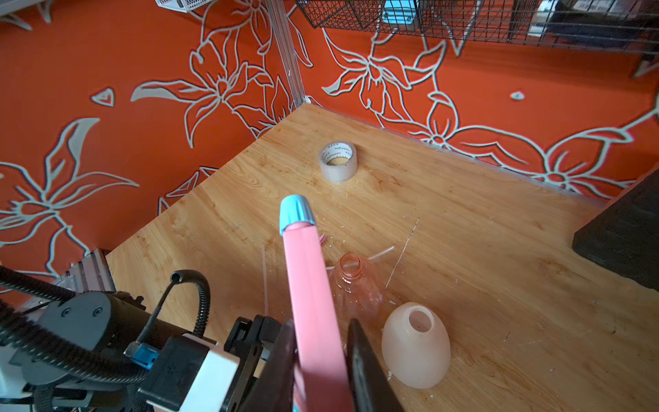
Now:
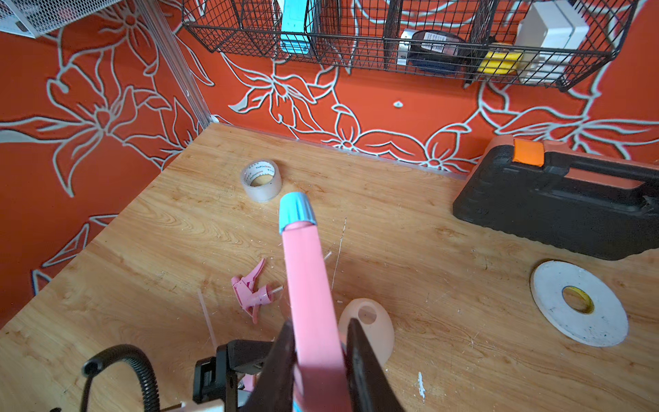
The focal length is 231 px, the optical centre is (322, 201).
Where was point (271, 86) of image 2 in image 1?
[366, 68]
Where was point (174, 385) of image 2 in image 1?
[229, 318]
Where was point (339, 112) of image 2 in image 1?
[435, 101]
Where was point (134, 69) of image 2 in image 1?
[251, 47]
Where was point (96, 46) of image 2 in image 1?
[227, 26]
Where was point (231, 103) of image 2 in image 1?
[325, 85]
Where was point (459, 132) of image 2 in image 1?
[609, 141]
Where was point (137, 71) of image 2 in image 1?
[253, 49]
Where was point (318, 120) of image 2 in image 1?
[409, 108]
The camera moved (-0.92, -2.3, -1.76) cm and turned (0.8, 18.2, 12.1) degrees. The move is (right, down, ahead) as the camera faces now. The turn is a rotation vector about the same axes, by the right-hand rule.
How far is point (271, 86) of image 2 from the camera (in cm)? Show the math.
Same point in image 1: (366, 68)
Lens distortion: small, but non-square pixels can throw off triangulation
Estimated depth ~ 61.9 cm
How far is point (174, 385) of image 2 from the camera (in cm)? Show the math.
Same point in image 1: (229, 318)
Lens distortion: small, but non-square pixels can throw off triangulation
Estimated depth ~ 36.3 cm
